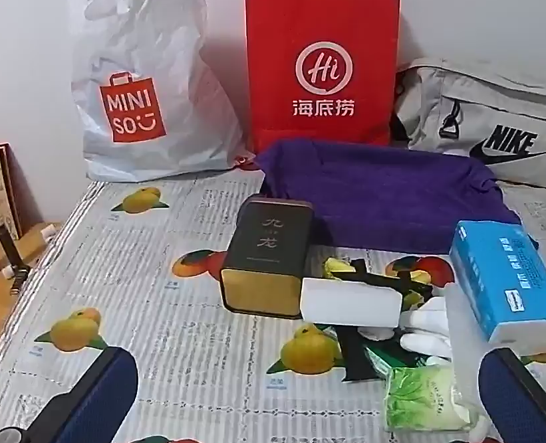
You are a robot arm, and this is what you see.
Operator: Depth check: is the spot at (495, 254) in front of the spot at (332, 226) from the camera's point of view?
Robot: yes
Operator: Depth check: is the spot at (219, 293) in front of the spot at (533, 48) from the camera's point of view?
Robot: yes
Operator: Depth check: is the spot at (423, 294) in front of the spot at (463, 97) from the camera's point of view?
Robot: yes
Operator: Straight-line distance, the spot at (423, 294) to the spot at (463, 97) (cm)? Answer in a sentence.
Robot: As the crow flies, the spot at (423, 294) to the spot at (463, 97) is 37.0 cm.
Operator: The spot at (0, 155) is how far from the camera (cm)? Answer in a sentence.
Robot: The camera sees the spot at (0, 155) at a depth of 74.0 cm.
